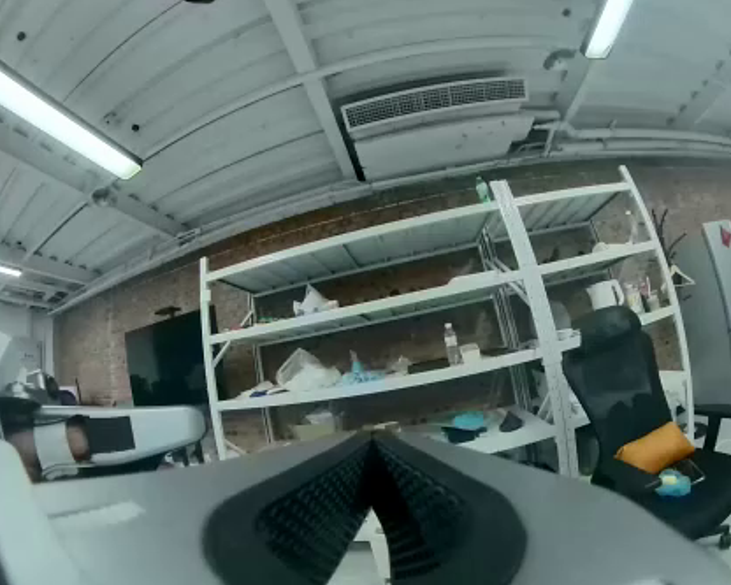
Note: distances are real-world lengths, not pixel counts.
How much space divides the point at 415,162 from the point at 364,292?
108.2 cm

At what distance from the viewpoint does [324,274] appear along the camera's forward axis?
6.779ft

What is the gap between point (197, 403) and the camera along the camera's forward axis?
171.6cm

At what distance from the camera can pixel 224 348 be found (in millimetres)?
1689

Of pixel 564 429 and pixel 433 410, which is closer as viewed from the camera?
pixel 564 429

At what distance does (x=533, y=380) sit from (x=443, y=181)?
1.697 metres

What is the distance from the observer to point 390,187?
81.81 inches

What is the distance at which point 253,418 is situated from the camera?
200.9cm

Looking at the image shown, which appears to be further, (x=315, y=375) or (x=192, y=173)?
(x=192, y=173)

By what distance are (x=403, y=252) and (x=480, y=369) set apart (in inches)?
39.14

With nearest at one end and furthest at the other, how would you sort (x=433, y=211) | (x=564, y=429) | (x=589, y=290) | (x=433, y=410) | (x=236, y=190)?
(x=564, y=429), (x=589, y=290), (x=433, y=410), (x=433, y=211), (x=236, y=190)

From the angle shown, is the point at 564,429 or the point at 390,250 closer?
the point at 564,429

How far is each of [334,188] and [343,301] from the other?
93.8 centimetres

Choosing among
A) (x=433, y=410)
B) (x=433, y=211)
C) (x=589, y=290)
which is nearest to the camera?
(x=589, y=290)

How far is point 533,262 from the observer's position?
1.234m

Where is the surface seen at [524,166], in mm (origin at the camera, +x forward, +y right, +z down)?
(1981, 1377, -1116)

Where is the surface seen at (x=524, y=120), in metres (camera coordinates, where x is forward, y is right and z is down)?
(1.498, 1.099, -1.215)

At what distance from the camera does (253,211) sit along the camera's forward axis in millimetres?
2244

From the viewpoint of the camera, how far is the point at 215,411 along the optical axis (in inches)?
55.86

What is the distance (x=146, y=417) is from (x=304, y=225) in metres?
2.291

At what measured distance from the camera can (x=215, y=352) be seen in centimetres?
165.4

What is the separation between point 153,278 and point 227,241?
115.2 centimetres

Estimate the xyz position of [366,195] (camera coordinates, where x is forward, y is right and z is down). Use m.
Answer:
(2.208, 0.005, -0.832)
